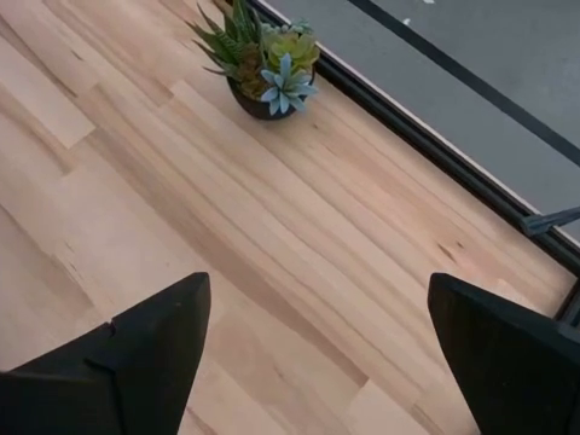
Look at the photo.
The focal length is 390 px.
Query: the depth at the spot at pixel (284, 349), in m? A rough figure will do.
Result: 0.40 metres
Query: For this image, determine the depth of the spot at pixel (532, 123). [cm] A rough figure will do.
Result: 157 centimetres
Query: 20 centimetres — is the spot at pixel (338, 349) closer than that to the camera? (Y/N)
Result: N
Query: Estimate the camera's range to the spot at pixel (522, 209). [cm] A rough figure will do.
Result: 46 centimetres
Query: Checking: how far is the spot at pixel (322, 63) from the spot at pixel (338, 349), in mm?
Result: 354 millimetres
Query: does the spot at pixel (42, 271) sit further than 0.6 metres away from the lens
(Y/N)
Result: N
